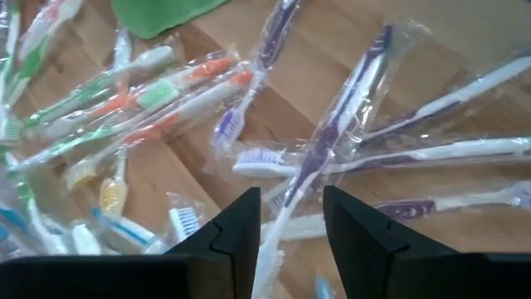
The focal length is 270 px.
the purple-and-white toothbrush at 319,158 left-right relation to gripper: right
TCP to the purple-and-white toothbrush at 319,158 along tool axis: 5.5 cm
